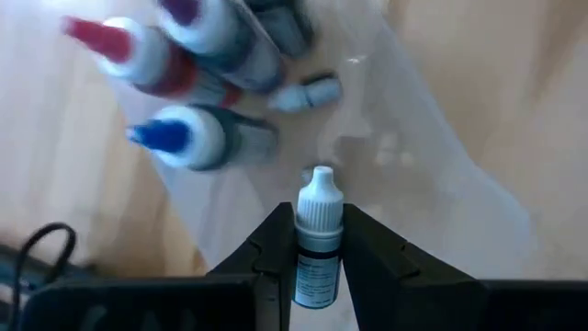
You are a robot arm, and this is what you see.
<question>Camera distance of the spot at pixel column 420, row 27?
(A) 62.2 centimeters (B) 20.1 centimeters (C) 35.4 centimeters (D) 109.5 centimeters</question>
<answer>(B)</answer>
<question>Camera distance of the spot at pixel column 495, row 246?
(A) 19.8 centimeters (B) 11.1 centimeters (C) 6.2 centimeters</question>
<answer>(A)</answer>
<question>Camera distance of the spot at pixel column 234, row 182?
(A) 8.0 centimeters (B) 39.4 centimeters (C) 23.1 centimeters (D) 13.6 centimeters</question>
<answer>(C)</answer>
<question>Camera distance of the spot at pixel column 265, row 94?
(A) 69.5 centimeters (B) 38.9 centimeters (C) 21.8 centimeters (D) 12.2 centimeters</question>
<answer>(C)</answer>
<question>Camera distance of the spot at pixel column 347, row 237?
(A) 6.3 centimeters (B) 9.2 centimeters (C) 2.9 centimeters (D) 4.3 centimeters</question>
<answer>(B)</answer>
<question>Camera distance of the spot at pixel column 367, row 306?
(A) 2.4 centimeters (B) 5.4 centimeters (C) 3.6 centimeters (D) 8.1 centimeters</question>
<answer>(D)</answer>
